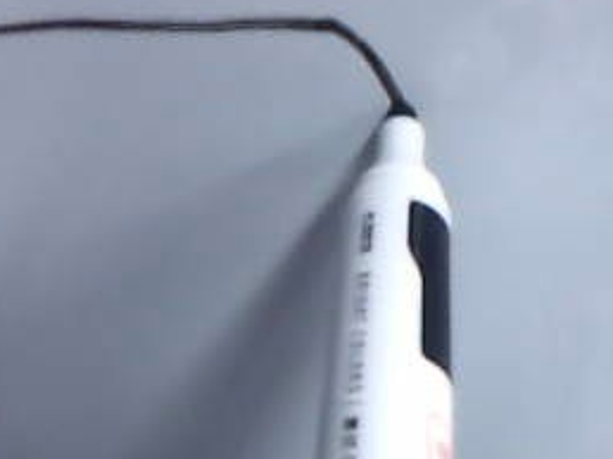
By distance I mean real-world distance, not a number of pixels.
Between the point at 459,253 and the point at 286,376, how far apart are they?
46 millimetres

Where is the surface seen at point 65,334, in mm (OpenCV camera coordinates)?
(-45, 20, 215)

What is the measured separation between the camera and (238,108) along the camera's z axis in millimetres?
178

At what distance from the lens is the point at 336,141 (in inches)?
6.93

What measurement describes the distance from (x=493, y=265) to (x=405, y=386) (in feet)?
0.22

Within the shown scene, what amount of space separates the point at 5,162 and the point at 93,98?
0.02 m

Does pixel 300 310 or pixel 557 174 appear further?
pixel 300 310

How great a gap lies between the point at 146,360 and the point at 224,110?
0.06m

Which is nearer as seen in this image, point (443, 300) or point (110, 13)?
point (443, 300)

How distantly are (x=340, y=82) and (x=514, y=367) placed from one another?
0.06 metres

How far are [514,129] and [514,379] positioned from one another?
5.0 centimetres

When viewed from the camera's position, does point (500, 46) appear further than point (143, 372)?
No

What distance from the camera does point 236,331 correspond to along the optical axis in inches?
8.00

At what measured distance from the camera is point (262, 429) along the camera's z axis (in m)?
0.22

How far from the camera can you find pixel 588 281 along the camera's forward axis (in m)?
0.18

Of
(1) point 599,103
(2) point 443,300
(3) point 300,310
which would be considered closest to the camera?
(2) point 443,300

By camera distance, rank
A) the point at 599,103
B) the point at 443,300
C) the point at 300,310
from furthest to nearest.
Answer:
the point at 300,310 → the point at 599,103 → the point at 443,300

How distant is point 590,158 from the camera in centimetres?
16.5

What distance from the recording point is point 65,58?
0.18m

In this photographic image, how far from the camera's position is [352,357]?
0.402 feet

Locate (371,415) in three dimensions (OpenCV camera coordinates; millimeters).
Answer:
(7, 20, 114)

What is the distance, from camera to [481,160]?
170mm

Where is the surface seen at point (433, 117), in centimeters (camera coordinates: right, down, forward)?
(2.0, -1.7, 16.9)
